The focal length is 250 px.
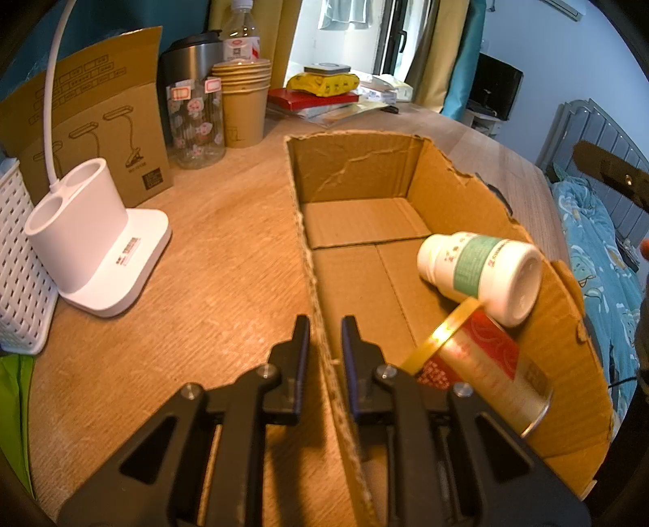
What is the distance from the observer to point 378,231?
0.195 metres

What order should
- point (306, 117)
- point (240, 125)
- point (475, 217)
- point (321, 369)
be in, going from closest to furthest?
point (321, 369) < point (475, 217) < point (240, 125) < point (306, 117)

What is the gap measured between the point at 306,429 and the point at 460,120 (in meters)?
1.273

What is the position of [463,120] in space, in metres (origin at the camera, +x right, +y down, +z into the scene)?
(0.698, -0.699, 0.936)

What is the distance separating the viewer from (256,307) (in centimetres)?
14.6

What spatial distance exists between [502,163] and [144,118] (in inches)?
23.06

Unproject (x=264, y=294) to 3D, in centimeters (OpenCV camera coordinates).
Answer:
(-3.7, 2.1, 15.3)

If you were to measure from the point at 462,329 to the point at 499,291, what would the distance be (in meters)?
0.029

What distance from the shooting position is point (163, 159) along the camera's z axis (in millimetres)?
200

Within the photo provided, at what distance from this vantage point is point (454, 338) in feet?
0.271

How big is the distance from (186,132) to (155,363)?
8.97 inches

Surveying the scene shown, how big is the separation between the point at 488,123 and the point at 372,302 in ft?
5.744

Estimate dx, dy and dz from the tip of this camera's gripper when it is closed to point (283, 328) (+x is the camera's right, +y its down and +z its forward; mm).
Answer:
(-22, 4, 9)

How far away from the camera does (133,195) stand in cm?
19.0

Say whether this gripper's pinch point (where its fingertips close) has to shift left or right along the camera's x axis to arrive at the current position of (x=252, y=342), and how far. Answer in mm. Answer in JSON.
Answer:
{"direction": "left", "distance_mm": 39}

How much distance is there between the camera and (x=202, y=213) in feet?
0.651

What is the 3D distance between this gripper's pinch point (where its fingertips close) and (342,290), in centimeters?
3.4

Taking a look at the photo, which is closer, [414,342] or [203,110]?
[414,342]

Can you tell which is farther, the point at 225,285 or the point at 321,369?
the point at 225,285

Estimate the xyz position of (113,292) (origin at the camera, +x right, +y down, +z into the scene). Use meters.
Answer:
(-0.140, 0.020, 0.122)

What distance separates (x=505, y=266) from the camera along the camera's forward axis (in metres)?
0.091

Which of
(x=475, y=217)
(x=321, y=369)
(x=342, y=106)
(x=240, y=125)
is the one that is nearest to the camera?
(x=321, y=369)

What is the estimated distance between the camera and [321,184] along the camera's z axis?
203mm

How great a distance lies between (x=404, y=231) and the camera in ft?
0.642

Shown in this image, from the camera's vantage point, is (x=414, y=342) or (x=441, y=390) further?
(x=414, y=342)

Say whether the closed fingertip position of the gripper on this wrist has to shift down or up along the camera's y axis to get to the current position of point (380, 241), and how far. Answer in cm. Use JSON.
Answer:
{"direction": "up", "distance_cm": 5.0}

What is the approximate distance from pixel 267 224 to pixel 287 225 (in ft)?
0.054
